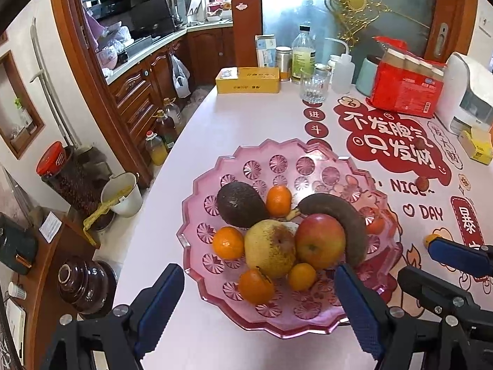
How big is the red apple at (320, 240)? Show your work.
Physical size ~ 7.0 cm
Edges: (320, 213), (320, 269)
Size in pixels = 269 - 213 = 56 px
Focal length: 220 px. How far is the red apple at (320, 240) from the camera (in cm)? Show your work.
Depth = focal length * physical size / size in pixels = 220 * 7.0 / 56 = 27.5 cm
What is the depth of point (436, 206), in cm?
33.9
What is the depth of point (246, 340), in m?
0.24
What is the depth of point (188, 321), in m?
0.25
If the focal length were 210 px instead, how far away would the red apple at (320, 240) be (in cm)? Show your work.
Depth = focal length * physical size / size in pixels = 210 * 7.0 / 56 = 26.2 cm
